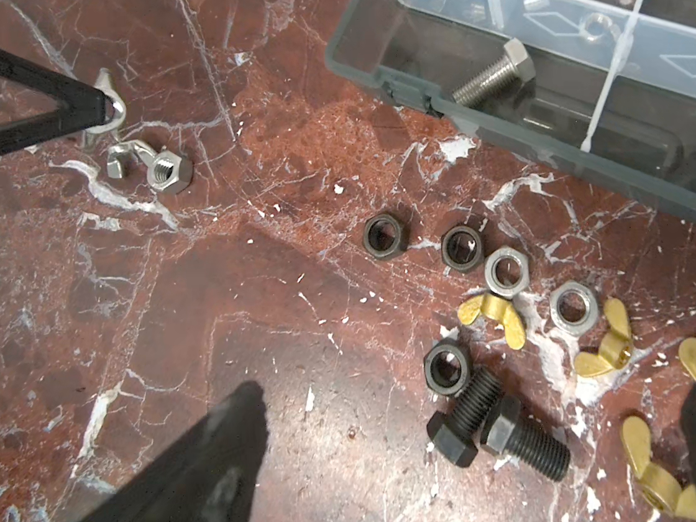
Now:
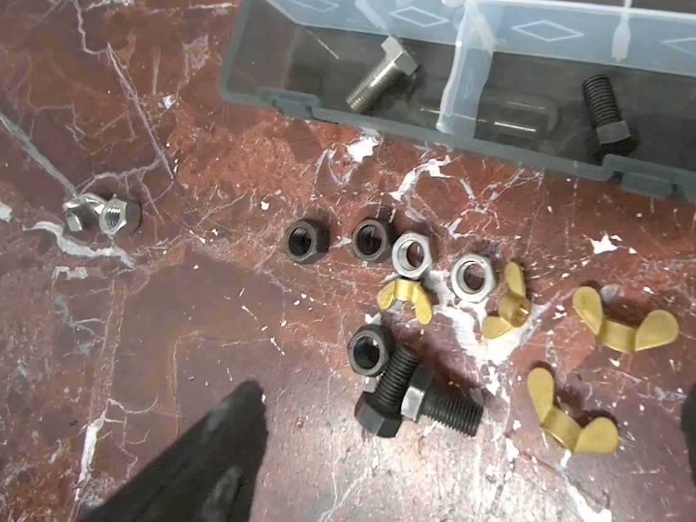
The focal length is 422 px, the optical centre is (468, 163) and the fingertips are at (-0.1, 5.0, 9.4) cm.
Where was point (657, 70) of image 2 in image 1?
out of view
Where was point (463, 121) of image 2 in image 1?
[589, 142]
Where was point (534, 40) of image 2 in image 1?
[675, 72]
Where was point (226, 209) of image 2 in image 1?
[293, 185]
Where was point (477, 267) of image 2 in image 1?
[574, 297]
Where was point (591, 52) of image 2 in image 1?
out of view
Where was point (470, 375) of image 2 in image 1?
[554, 412]
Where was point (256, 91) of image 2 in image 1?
[370, 67]
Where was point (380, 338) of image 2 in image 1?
[461, 356]
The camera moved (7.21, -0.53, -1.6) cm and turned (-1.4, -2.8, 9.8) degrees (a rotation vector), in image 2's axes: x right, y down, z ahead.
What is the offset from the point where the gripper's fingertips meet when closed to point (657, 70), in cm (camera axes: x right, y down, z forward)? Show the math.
Same point in image 1: out of view, so can't triangulate
Estimated depth ≈ 22.6 cm
Right of the camera ≈ 10.2 cm
Down from the camera ≈ -4.7 cm
Offset = (right, down, depth) - fingertips = (10.2, -4.7, 22.6) - (-0.1, 5.0, 9.4) = (10.3, -9.7, 13.2) cm
Is that point where the fingertips would close? no
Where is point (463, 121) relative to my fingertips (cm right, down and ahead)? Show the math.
Same point in image 1: (589, 142)
Lens distortion: small
Without the rotation = (589, 142) rotated by (1.4, 2.8, -9.8) degrees = (605, 109)
Shift in x = 605 - 463 = 142 px
Pixels from centre = 605 - 468 = 137 px
Depth = (focal length * move right - pixels from centre * move ahead) / shift = (422 * 7.21 - 137 * (-1.6)) / 142 = (3042.62 - (-219.2)) / 142 = 3261.82 / 142 = 23.0 cm
Right of the camera = (x - centre x) * depth / focal length = (463 - 468) * 23.0 / 422 = -0.3 cm
Down from the camera = (y - centre y) * depth / focal length = (121 - 163) * 23.0 / 422 = -2.3 cm
Offset = (right, down, depth) - fingertips = (-0.3, -2.3, 23.0) - (-0.1, 5.0, 9.4) = (-0.2, -7.3, 13.6) cm
Is that point where the fingertips would close? no
